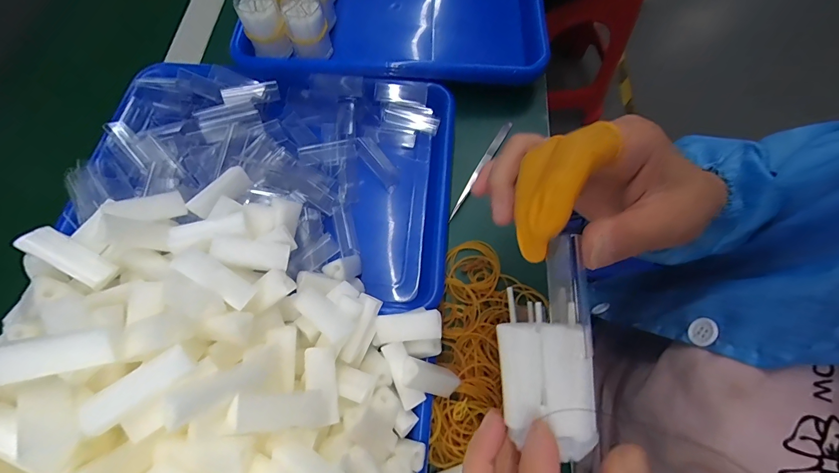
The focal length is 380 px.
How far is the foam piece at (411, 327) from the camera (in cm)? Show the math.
Edges: (375, 331), (441, 323)
True size ≈ 4.7 cm
Size in pixels = √((441 - 375)² + (331 - 323)²) = 66 px
Distance = focal length · true size / size in pixels = 380 · 4.7 / 66 = 27.1 cm
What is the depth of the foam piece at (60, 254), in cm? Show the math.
Edges: (25, 234), (111, 280)
True size ≈ 5.8 cm
Size in pixels = √((111 - 25)² + (280 - 234)²) = 98 px
Distance = focal length · true size / size in pixels = 380 · 5.8 / 98 = 22.5 cm
